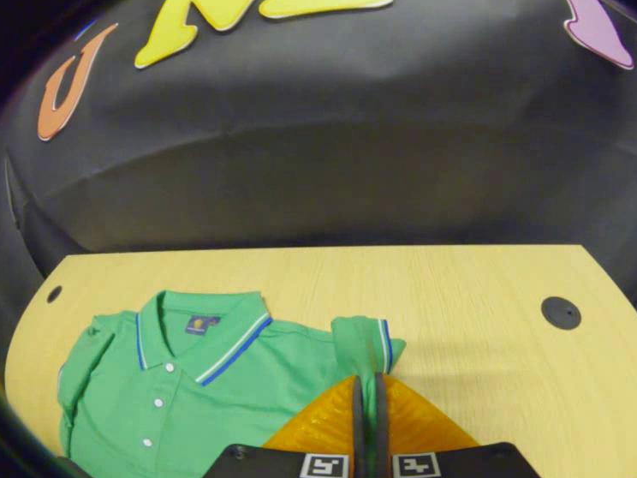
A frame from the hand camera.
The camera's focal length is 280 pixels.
Point (253, 173) lies at roughly 0.342 m from the camera.
Point (539, 297) is at a depth of 0.236 m.
Measured from the camera, point (276, 67) is 0.255 m away.
